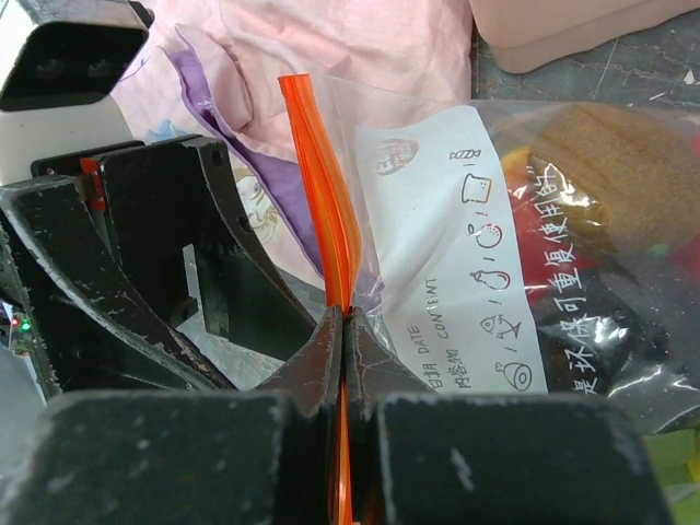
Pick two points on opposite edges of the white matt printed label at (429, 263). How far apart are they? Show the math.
True size ≈ 4.5 cm
Endpoints: (381, 273), (517, 246)
Size in pixels = √((517 - 381)² + (273 - 246)²) = 139 px
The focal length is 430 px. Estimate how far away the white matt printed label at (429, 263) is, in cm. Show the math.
Distance from the camera = focal length × true size / size in pixels = 430 × 4.5 / 139 = 13.9 cm
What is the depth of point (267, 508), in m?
0.03
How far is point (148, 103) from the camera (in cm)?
36.8
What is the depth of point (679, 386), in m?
0.12
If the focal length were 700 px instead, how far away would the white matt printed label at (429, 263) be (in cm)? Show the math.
Distance from the camera = focal length × true size / size in pixels = 700 × 4.5 / 139 = 22.7 cm
